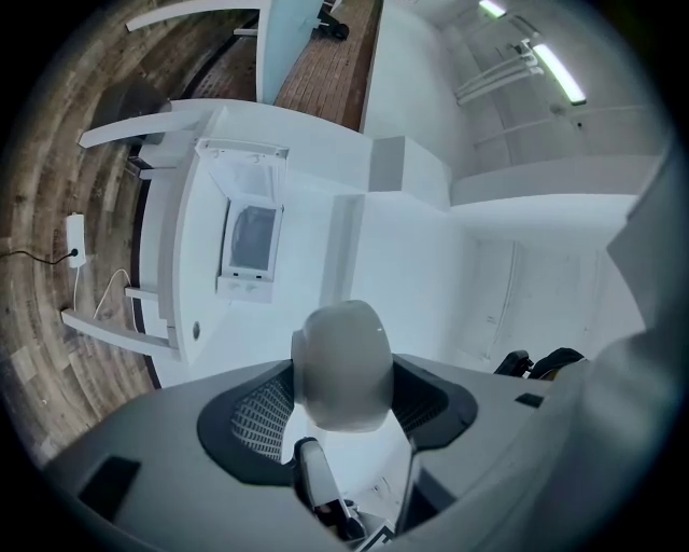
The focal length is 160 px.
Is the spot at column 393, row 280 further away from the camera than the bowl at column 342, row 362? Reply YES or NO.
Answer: YES
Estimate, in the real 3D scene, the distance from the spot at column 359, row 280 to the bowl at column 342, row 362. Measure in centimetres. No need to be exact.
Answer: 92
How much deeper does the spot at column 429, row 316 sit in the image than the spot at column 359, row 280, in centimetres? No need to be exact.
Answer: 34
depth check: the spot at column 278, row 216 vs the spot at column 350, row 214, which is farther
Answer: spot at column 350, row 214
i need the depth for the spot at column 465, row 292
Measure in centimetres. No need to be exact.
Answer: 156
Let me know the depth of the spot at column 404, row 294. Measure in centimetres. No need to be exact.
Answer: 118
